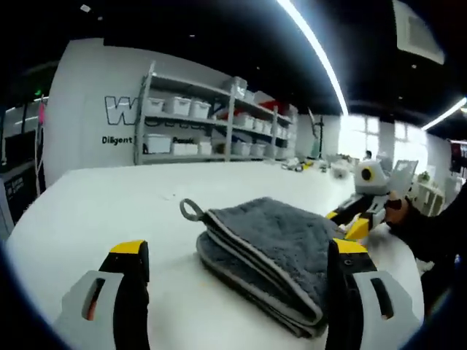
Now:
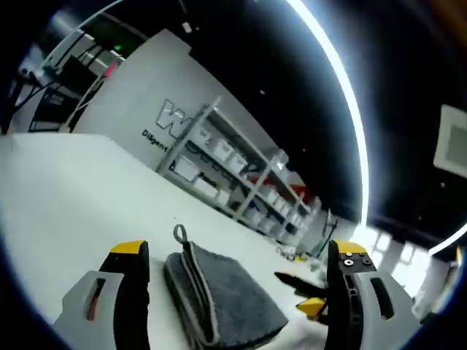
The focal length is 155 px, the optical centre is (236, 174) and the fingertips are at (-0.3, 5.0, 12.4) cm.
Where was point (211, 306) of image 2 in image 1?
[281, 273]
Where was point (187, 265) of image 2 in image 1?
[223, 241]
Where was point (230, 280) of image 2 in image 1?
[277, 225]
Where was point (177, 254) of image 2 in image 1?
[204, 236]
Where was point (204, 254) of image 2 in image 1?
[232, 215]
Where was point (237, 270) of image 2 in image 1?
[274, 209]
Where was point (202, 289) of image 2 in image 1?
[256, 259]
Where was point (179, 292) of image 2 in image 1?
[235, 280]
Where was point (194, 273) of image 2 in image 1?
[235, 246]
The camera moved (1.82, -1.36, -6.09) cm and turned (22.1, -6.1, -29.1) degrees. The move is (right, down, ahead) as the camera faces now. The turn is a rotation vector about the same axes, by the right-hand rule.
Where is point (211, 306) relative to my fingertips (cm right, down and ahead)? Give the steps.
In image 1: (281, 273)
Lens distortion: too large to triangulate
Estimated depth: about 12.3 cm
Right of the camera: about -2.7 cm
Down from the camera: about 14.6 cm
Offset = (right, down, depth) - fingertips = (-2.7, 14.6, 12.3) - (-0.3, 5.0, 12.4) = (-2.4, 9.6, -0.1) cm
Would closing now pinch that exact spot? no
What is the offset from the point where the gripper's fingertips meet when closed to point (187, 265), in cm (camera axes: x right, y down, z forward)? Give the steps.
In image 1: (223, 241)
Lens distortion: too large to triangulate
Estimated depth: about 18.6 cm
Right of the camera: about -6.9 cm
Down from the camera: about 12.9 cm
Offset = (right, down, depth) - fingertips = (-6.9, 12.9, 18.6) - (-0.3, 5.0, 12.4) = (-6.6, 7.9, 6.2) cm
Would closing now pinch that exact spot? no
